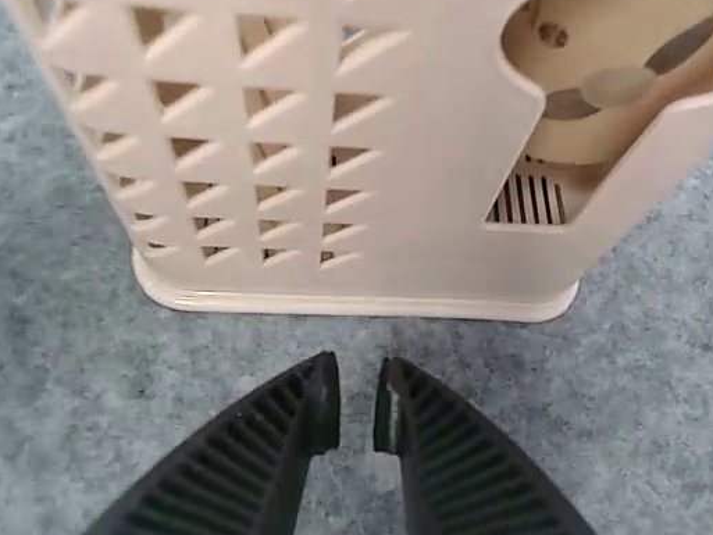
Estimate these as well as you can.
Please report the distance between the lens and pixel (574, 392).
190 millimeters
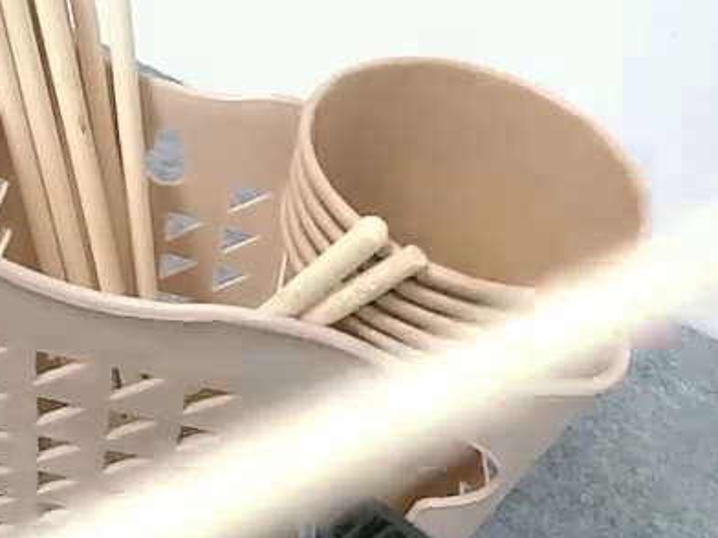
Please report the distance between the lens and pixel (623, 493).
333 millimeters
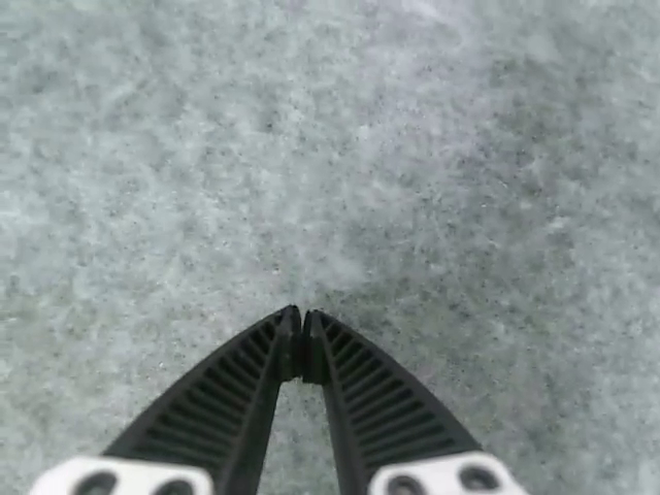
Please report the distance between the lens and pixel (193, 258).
136 millimeters
